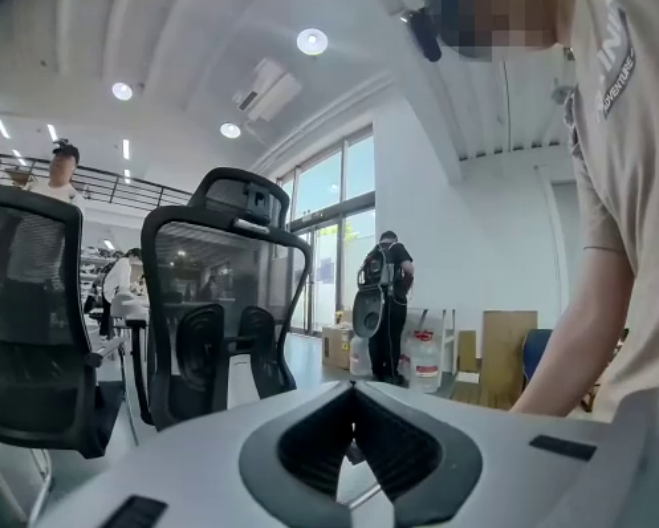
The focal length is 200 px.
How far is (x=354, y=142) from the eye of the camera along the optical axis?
411.6cm

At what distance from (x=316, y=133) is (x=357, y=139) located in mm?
1064

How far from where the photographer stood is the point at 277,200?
2.155ft

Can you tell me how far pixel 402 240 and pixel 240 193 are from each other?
2.558m

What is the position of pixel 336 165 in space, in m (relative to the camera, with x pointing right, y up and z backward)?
(0.122, 2.263, -4.388)

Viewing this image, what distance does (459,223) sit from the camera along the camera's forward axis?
2.222 metres

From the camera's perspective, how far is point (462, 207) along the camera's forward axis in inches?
87.23

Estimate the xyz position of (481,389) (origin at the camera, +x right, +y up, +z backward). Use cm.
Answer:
(164.8, -135.2, -156.7)

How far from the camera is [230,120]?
466.5cm

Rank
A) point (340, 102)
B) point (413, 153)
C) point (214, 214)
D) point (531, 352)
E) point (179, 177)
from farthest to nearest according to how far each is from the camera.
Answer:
point (179, 177) → point (340, 102) → point (413, 153) → point (531, 352) → point (214, 214)

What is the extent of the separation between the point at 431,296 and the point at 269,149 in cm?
535.9

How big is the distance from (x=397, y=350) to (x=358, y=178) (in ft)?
10.998

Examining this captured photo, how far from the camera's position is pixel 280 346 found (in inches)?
27.26

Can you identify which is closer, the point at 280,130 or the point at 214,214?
the point at 214,214

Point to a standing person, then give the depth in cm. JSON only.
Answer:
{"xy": [383, 299], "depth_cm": 167.8}

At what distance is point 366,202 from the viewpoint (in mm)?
3592

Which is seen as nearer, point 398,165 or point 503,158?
point 503,158

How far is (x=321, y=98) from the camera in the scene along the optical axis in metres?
3.922
